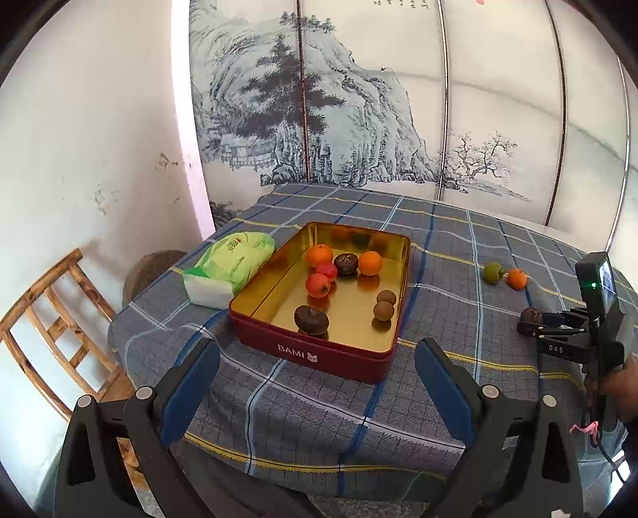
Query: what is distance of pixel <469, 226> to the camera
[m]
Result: Approx. 0.526 m
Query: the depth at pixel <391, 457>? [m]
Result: Approx. 0.162 m
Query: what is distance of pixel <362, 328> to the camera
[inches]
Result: Approx. 11.2 in
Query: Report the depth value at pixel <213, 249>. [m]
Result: Approx. 0.320 m
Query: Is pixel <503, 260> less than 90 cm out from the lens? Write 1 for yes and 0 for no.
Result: 1
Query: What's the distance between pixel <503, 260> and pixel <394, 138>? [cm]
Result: Approx. 55.7 cm
